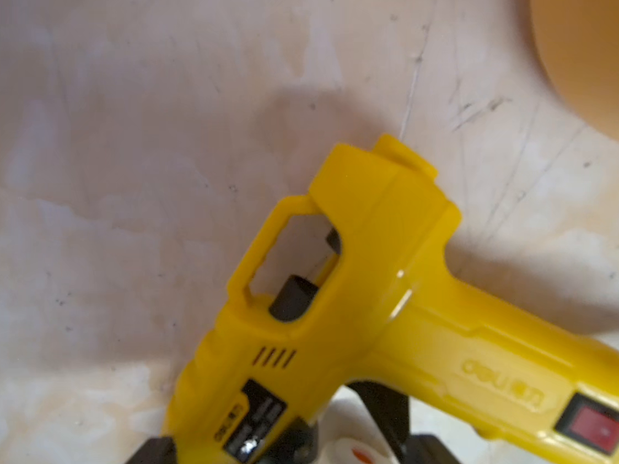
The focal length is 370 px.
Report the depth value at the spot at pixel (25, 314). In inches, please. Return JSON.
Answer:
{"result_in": 4.4}
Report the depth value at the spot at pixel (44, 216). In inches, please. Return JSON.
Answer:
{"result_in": 4.2}
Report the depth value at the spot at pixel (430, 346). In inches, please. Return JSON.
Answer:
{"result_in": 3.5}
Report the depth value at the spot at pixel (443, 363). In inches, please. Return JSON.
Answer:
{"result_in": 3.5}
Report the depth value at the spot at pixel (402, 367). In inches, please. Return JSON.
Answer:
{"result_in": 3.5}
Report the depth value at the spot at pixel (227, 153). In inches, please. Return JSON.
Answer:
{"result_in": 4.1}
